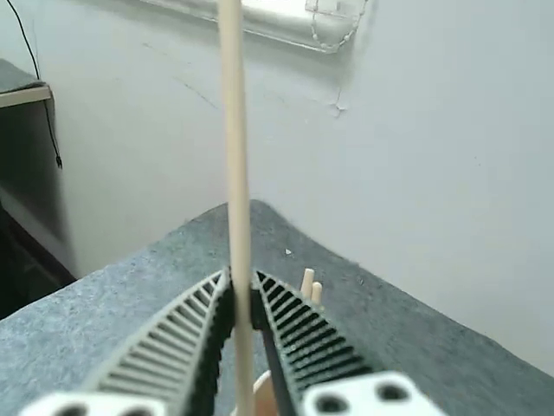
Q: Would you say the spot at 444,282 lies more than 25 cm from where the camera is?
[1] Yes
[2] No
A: 1
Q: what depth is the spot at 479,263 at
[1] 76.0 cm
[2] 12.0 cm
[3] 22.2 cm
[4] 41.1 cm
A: 4
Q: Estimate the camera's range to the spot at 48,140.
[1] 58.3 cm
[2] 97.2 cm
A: 2
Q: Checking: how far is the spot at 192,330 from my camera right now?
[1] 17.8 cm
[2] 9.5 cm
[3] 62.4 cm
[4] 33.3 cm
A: 2
